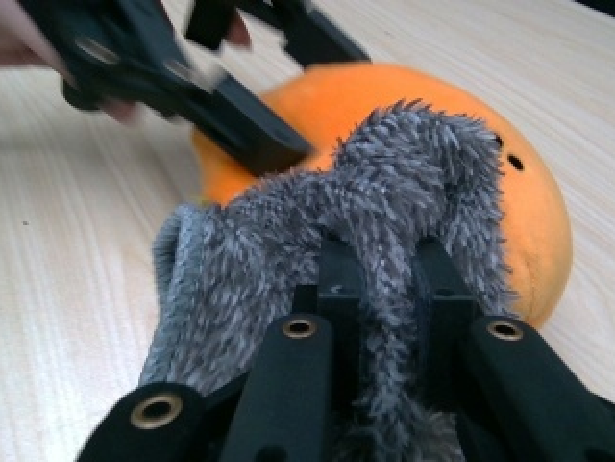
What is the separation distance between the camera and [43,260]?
0.670 feet

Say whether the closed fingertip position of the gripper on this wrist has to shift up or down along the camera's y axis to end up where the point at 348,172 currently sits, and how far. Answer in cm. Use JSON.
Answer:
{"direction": "up", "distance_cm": 2.3}

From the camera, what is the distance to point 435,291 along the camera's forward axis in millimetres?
73

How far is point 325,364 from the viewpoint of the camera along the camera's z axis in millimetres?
61

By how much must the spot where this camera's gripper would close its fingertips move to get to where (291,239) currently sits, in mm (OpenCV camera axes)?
(-20, -7, -15)

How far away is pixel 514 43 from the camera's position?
375 millimetres

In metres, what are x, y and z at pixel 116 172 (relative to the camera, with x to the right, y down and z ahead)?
(-0.109, -0.034, 0.247)

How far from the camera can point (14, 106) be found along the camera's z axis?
287mm

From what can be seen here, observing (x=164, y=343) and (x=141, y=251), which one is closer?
(x=164, y=343)

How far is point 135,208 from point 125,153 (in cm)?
5.0

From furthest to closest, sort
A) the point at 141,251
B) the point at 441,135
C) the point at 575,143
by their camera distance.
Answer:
the point at 575,143 > the point at 141,251 > the point at 441,135

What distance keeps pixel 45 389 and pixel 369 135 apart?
6.09 inches

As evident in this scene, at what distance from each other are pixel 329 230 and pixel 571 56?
38.8 centimetres

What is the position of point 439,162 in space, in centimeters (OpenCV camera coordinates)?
(3.1, -1.6, 9.5)

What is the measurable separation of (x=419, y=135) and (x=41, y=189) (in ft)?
0.726

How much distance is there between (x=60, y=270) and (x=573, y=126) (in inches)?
13.08

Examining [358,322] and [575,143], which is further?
[575,143]

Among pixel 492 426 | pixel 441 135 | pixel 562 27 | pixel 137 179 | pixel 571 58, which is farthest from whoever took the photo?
pixel 562 27

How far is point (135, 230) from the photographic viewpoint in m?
0.217

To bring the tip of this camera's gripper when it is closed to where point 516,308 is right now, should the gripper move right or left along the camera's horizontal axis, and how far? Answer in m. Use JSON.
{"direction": "right", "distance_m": 0.032}

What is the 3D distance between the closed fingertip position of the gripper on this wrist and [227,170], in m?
0.058

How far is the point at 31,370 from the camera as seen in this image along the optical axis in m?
0.169

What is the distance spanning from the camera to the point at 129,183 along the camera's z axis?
0.240m

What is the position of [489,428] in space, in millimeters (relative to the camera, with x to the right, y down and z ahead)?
(28, 30, 61)

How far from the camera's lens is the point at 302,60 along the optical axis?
0.182 metres

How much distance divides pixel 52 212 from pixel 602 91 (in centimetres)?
39.8

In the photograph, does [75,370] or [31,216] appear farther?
[31,216]
